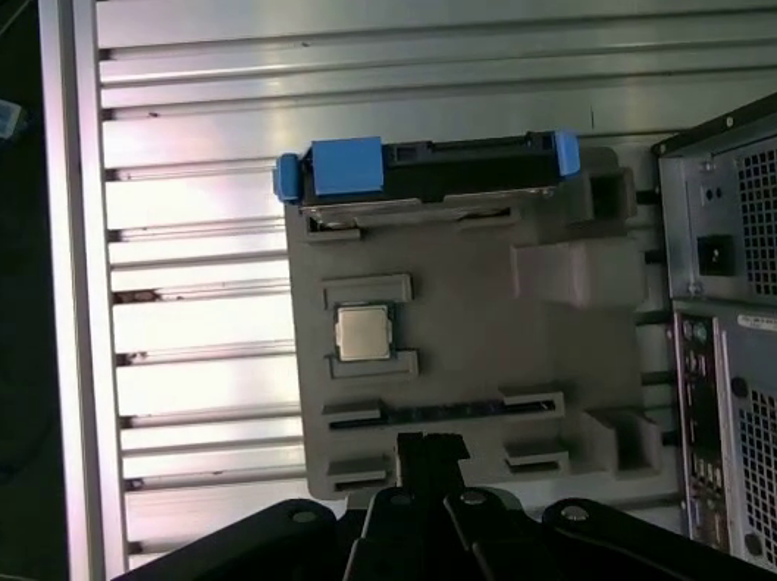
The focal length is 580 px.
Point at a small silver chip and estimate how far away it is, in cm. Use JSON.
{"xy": [364, 327], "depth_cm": 35.5}
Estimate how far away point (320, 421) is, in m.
0.354
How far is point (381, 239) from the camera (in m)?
0.368
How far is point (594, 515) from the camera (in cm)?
11.2
